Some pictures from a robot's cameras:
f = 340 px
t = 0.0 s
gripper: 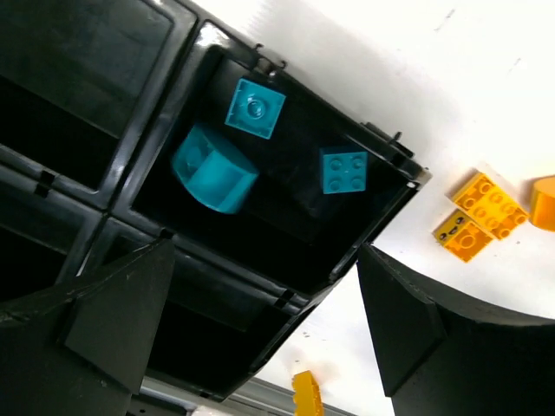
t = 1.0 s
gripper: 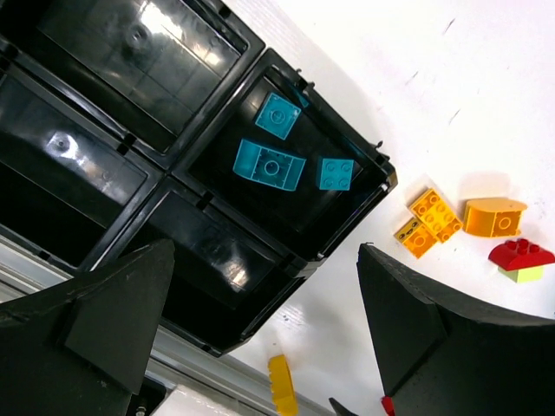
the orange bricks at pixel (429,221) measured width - 2.5 inches
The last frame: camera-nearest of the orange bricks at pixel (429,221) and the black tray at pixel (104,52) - the black tray
